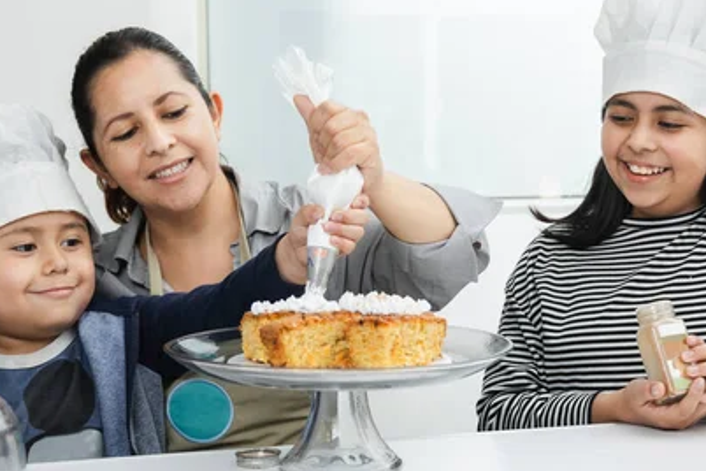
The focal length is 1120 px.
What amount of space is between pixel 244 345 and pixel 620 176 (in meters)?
0.65

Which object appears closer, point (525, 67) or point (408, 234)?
point (408, 234)

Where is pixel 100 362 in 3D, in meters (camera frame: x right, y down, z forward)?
(-0.29, 0.15, 1.32)

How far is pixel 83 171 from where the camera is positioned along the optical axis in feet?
8.12

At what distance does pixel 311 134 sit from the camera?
1.15m

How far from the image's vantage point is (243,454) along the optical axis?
0.98 meters

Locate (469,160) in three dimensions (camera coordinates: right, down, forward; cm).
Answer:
(29, -19, 277)

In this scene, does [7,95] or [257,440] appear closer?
[257,440]

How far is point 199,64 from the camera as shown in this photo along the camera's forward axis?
2558 mm

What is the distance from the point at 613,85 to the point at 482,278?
1.32m

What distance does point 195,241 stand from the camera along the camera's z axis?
5.35ft

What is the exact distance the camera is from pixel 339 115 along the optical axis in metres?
1.13

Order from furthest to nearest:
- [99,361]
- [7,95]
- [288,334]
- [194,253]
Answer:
1. [7,95]
2. [194,253]
3. [99,361]
4. [288,334]

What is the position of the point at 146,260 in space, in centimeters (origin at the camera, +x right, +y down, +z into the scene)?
(-30, 4, 161)

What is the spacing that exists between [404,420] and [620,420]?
1.59 m

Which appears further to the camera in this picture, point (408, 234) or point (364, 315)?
point (408, 234)

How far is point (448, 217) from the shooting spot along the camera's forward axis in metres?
1.41

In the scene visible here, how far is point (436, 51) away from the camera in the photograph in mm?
2735

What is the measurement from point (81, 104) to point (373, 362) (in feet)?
2.77

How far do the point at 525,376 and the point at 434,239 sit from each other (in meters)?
0.22

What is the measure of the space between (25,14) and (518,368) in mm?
1473

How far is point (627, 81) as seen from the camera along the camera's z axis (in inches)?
56.0

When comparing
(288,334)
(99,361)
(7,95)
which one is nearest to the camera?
(288,334)
